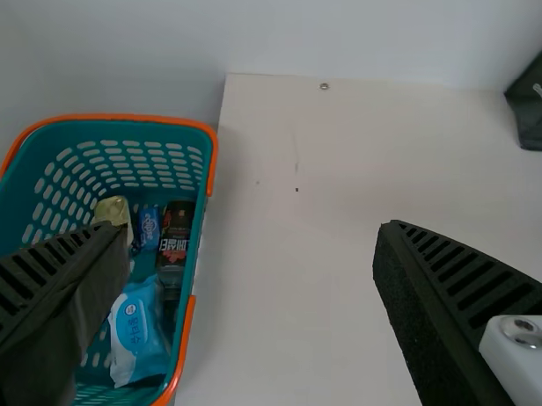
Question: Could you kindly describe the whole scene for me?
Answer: A teal basket with an orange rim stands on the left, holding a dark bottle, a blue and white packet, a small blue item and a gold-coloured item. To its right is a pale, mostly empty surface against a light wall, with a dark object at the upper right edge. Black ribbed gripper fingers reach in from both sides.

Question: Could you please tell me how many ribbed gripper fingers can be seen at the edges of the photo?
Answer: Two gripper fingers

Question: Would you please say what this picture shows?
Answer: The picture shows a teal basket with an orange rim holding a few items, beside a mostly bare white surface, with parts of a black gripper in view.

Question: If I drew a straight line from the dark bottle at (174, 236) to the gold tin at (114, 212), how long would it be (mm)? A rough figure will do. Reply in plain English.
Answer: The distance from the dark bottle at (174, 236) to the gold tin at (114, 212) is 126 millimeters.

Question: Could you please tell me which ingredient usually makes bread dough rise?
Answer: Yeast

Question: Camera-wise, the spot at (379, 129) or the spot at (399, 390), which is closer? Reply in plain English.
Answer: The spot at (379, 129) and the spot at (399, 390) differ in depth, and the closer of them is the spot at (399, 390).

